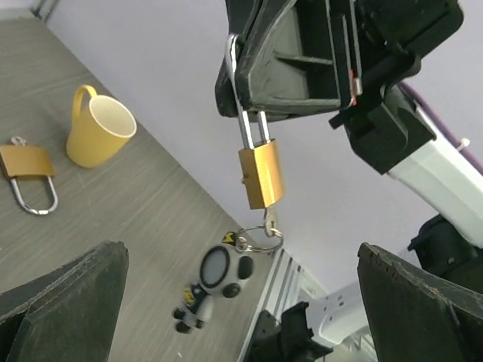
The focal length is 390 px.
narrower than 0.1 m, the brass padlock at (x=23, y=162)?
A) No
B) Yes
B)

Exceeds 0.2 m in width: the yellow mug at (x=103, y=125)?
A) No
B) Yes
A)

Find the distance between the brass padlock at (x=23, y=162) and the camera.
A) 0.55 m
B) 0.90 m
A)

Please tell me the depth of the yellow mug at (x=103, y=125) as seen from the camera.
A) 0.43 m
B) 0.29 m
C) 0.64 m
C)

